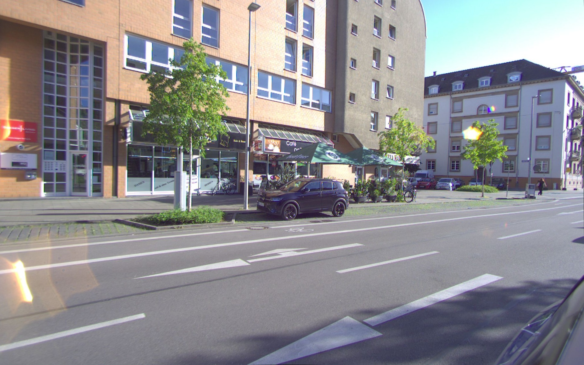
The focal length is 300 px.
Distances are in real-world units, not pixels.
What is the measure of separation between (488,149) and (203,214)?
25893 millimetres

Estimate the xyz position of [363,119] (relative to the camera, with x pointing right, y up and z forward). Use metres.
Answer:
(6.48, 4.86, 25.82)

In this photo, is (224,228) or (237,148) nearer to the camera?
(224,228)

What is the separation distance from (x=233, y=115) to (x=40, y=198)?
10.4 meters

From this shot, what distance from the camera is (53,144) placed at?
16876mm

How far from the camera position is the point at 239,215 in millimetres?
11957

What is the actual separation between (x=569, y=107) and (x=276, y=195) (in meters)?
50.9

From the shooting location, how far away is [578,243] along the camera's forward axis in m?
7.45

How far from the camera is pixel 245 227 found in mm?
9771

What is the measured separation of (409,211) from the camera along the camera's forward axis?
599 inches

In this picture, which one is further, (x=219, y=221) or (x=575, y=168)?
(x=575, y=168)

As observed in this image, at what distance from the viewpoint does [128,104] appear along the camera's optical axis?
15.1m

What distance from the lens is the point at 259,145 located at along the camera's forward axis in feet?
68.8

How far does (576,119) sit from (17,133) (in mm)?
65432

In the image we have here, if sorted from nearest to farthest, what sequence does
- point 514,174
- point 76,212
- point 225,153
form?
point 76,212
point 225,153
point 514,174

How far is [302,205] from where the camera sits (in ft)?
39.2

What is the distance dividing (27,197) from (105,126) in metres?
4.44

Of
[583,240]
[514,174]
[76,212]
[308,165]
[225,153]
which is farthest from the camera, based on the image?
[514,174]

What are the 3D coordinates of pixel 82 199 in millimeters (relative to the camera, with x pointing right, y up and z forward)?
(-9534, -919, 13976)

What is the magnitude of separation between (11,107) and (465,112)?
181 feet

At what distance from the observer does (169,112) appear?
10258 millimetres

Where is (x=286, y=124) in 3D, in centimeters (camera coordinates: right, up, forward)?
(-12, 377, 2174)

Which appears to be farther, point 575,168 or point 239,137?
point 575,168
